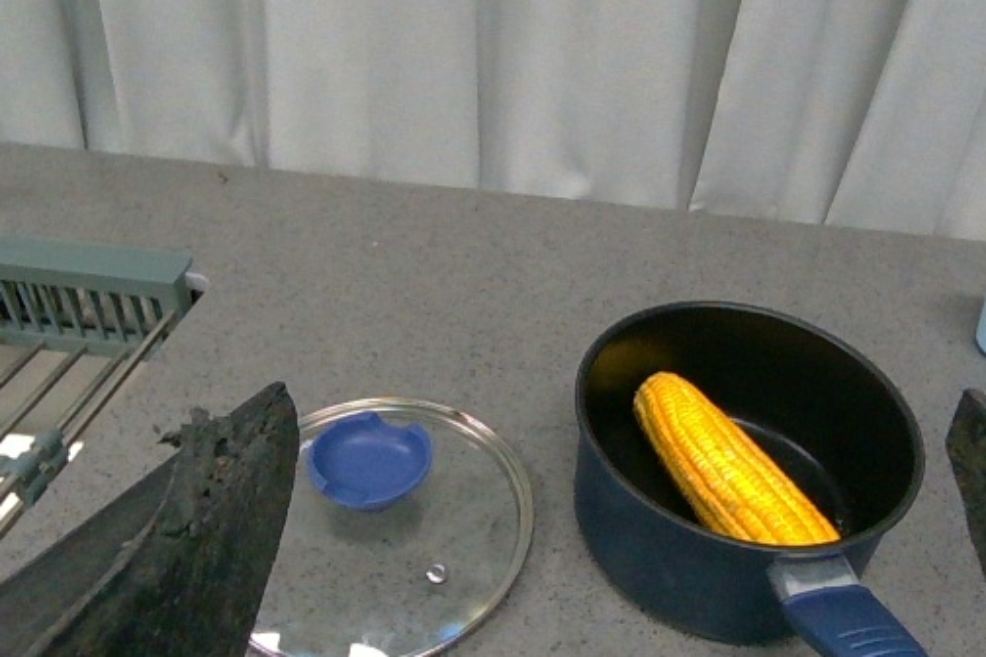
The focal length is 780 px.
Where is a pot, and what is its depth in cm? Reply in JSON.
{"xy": [822, 409], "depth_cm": 44.6}
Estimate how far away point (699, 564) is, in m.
0.336
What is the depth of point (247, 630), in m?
0.087
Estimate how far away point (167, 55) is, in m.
0.693
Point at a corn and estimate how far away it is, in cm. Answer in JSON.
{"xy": [744, 497], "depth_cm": 36.8}
